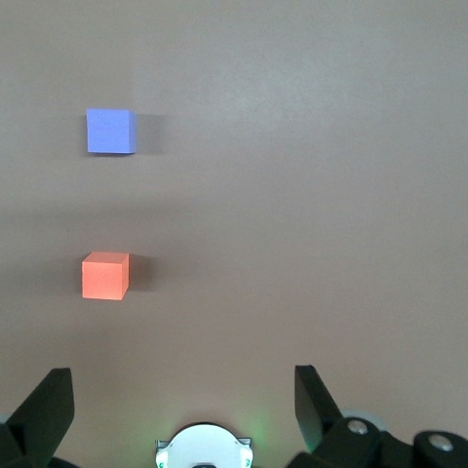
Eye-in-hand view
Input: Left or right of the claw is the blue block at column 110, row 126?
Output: left
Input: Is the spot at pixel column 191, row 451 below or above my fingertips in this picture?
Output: below
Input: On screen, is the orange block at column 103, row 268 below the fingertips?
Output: no
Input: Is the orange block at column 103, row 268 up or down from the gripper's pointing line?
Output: down
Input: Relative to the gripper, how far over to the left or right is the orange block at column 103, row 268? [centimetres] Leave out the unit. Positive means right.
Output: -14.8
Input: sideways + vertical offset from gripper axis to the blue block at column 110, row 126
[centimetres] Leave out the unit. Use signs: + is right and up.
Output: (-12.4, 17.0)
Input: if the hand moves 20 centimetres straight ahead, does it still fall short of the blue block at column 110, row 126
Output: yes
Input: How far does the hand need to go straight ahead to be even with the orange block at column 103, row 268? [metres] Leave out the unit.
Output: 0.419
